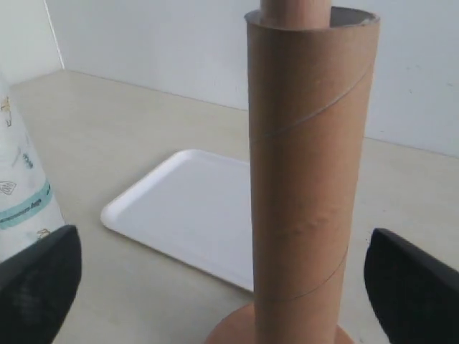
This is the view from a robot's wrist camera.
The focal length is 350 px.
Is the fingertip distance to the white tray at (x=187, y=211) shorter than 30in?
yes
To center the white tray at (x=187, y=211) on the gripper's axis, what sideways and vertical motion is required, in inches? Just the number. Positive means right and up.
[-1.9, -6.0]
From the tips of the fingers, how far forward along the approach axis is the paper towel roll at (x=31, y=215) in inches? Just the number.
9.1
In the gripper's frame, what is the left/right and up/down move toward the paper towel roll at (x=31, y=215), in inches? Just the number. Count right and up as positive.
[-8.0, -4.6]
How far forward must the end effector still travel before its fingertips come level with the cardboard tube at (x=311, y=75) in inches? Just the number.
1.0
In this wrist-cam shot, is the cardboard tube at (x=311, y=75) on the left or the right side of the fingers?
right
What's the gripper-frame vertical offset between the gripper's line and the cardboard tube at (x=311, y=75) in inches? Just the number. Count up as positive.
+2.2
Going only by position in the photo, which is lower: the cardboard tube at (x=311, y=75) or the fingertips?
the fingertips
